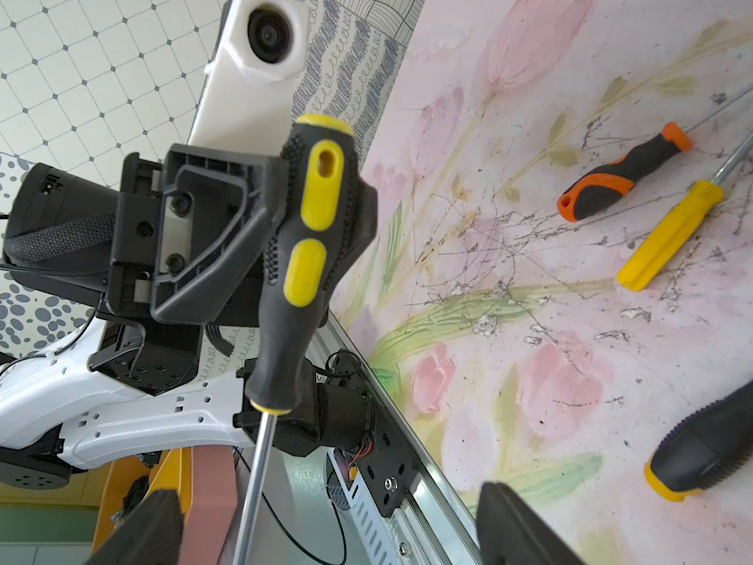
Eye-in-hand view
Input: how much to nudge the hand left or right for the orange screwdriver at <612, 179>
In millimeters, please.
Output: Right 189 mm.
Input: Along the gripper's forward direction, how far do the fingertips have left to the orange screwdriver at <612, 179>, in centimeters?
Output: ~20.8 cm.
